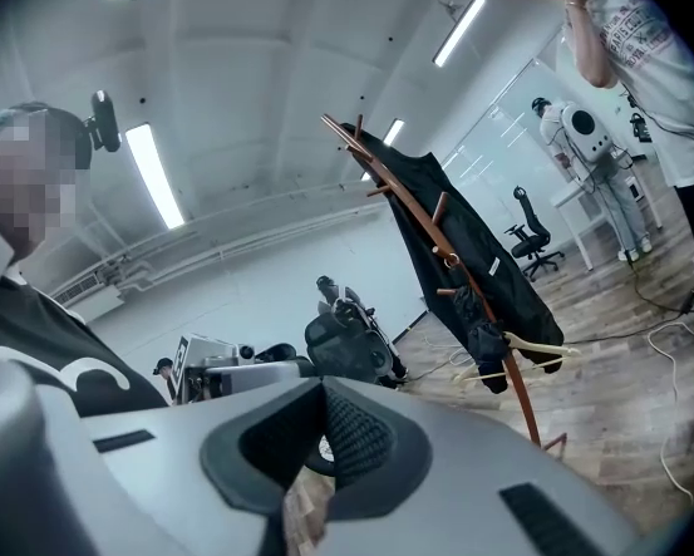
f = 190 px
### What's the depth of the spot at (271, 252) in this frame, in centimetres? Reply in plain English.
The spot at (271, 252) sits 320.7 centimetres from the camera.

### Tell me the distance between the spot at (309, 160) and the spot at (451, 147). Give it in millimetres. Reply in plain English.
In the real scene, the spot at (309, 160) and the spot at (451, 147) are separated by 2696 millimetres, point to point.

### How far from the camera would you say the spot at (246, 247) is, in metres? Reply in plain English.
Relative to the camera, the spot at (246, 247) sits at a depth of 2.840 metres.

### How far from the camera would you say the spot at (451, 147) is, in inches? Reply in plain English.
In this image, the depth of the spot at (451, 147) is roughly 118.7 inches.

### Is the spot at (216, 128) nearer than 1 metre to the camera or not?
No

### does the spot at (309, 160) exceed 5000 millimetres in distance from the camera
No

